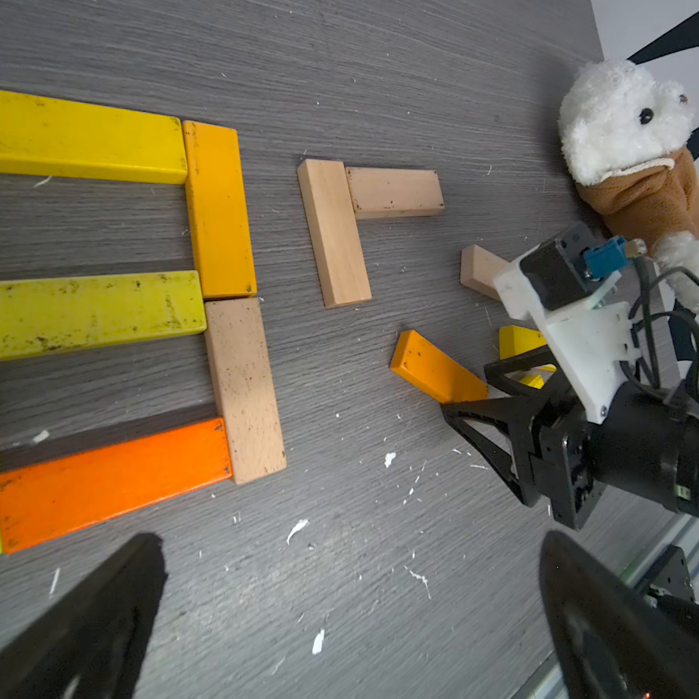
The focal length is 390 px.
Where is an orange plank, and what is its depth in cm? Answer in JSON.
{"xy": [69, 493], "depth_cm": 16.2}
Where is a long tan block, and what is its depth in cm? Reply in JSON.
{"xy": [340, 263], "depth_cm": 24.9}
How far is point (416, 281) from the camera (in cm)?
30.4
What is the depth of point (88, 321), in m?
0.174
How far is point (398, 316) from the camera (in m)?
0.288
